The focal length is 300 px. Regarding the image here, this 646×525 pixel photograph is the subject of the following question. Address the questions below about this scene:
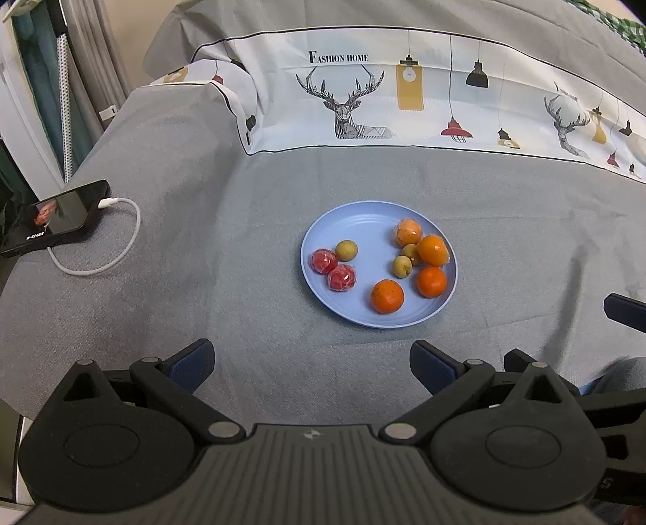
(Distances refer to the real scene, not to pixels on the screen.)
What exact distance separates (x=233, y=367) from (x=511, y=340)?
1.106 ft

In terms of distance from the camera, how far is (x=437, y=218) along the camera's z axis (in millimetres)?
442

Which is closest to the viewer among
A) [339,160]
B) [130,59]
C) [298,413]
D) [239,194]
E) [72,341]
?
[72,341]

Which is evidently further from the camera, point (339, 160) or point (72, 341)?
point (339, 160)

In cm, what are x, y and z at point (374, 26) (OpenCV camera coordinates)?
(12.9, -52.7, 48.2)

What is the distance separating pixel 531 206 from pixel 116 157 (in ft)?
2.218

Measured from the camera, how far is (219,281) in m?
0.377

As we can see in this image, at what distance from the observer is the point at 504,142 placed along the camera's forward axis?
57.0cm

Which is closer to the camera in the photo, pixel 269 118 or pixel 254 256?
pixel 254 256

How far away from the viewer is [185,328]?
299 millimetres

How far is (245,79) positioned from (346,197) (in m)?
0.347

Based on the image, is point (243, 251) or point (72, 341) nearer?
point (72, 341)

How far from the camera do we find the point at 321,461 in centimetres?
5.1

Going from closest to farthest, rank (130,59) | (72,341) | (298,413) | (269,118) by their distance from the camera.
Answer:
(72,341), (298,413), (269,118), (130,59)

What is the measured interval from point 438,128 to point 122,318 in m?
0.691

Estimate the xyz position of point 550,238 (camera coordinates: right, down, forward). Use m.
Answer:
(0.413, -0.056, 0.406)

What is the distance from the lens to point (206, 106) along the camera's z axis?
411 millimetres

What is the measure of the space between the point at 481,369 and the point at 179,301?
0.980ft

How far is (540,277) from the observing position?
14.28 inches

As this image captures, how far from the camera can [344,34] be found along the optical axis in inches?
19.77

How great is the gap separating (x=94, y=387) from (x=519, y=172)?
2.334 ft

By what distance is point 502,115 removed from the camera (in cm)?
57.3

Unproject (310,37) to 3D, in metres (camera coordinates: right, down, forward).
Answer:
(-0.010, -0.503, 0.508)
